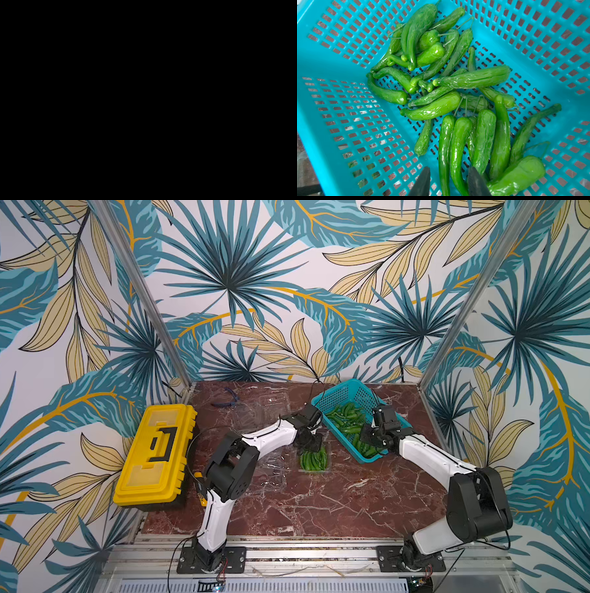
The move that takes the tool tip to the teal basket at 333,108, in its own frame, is 0.155 metres left, 0.008 metres up and 0.079 metres forward.
